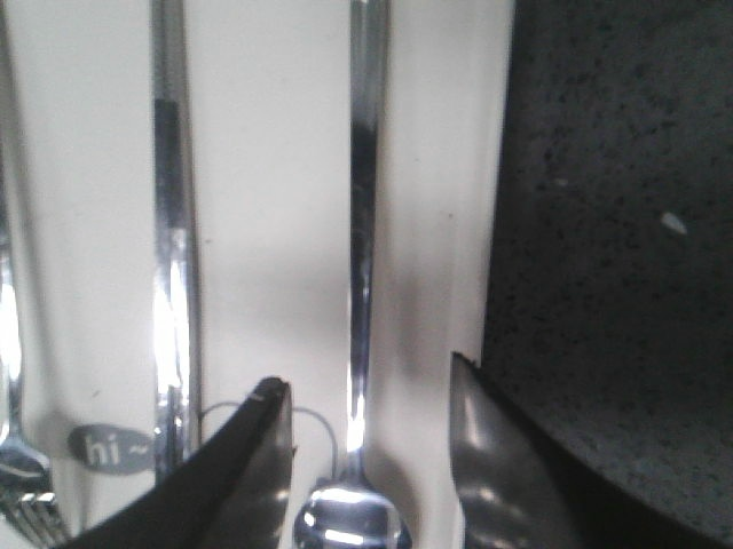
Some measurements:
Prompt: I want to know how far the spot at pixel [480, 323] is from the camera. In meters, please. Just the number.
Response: 0.157

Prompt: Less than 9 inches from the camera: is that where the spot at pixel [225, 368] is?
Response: Yes.

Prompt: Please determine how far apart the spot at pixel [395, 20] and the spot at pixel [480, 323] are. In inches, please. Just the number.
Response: 3.3

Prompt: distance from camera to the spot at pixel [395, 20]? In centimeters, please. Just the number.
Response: 14.7

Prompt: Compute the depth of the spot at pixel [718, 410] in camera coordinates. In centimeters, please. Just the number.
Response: 15.4

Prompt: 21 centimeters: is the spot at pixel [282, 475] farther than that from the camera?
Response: No.

